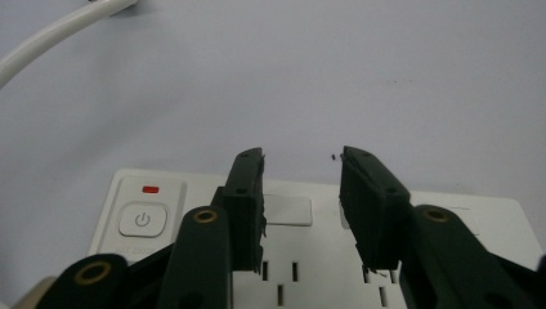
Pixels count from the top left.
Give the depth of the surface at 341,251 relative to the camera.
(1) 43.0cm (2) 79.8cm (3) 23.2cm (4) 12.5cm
4
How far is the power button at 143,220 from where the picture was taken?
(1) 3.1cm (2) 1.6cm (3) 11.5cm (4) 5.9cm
3
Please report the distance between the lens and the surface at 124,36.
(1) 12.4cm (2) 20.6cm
2
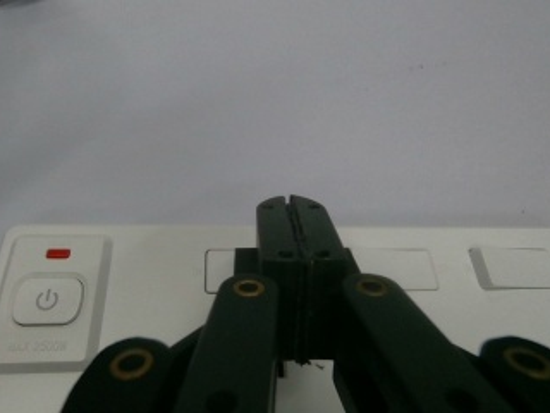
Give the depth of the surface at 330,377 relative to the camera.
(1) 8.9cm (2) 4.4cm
1
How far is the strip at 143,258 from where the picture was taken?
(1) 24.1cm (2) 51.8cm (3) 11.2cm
3
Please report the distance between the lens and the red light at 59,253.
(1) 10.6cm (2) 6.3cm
1
